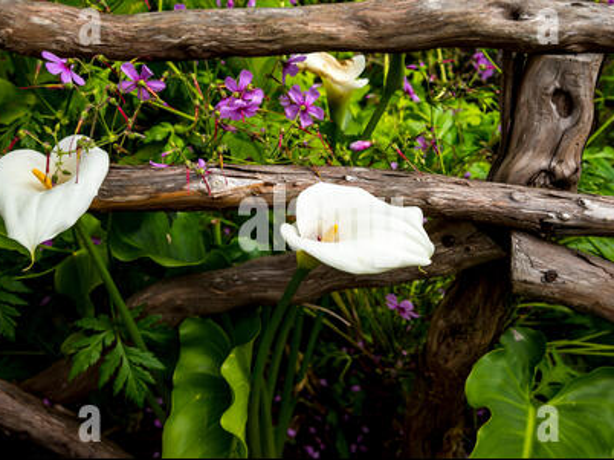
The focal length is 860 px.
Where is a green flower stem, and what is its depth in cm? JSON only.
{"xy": [116, 303], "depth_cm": 83.8}
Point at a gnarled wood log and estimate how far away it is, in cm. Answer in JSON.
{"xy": [487, 286], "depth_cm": 91.9}
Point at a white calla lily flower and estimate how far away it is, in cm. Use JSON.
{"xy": [358, 231], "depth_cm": 74.8}
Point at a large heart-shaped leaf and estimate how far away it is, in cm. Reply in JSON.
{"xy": [550, 417], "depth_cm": 84.8}
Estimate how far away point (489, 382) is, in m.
0.858
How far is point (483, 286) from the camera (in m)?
0.921
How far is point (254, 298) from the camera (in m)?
0.929
